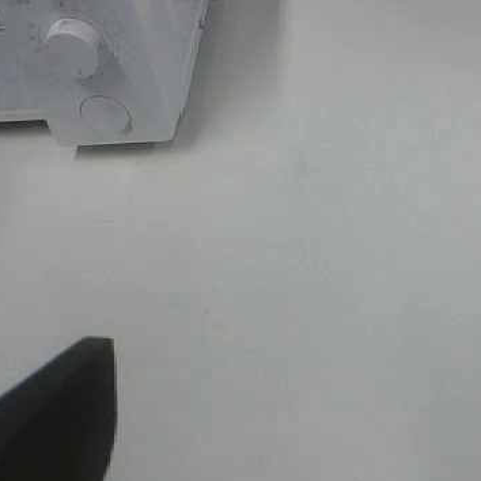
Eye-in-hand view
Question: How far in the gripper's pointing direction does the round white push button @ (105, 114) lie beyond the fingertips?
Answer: 0.403 meters.

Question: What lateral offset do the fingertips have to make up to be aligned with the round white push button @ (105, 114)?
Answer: Left 0.153 meters.

